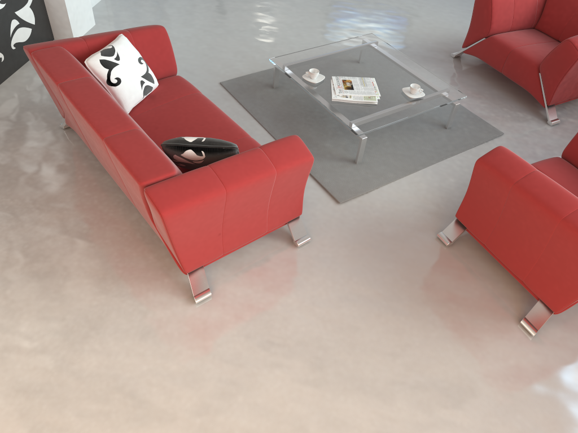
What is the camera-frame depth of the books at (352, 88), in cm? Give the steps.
Opposite edges: (331, 89), (379, 91)
Physical span parallel to the image plane ≈ 36.3 cm
Span in the image = √((379 - 331)² + (91 - 89)²) = 48 px
Focal length ≈ 500 px
Distance = focal length × physical span / span in the image = 500 × 36.3 / 48 = 378.1 cm
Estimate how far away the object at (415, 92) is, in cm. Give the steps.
Opposite edges: (402, 91), (423, 91)
Physical span parallel to the image plane ≈ 16.1 cm
Span in the image = 423 - 402 = 21 px
Distance = focal length × physical span / span in the image = 500 × 16.1 / 21 = 383.3 cm
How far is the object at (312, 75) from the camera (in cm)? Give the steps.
Opposite edges: (309, 69), (321, 81)
Physical span parallel to the image plane ≈ 13.5 cm
Span in the image = √((321 - 309)² + (81 - 69)²) = 17 px
Distance = focal length × physical span / span in the image = 500 × 13.5 / 17 = 397.1 cm
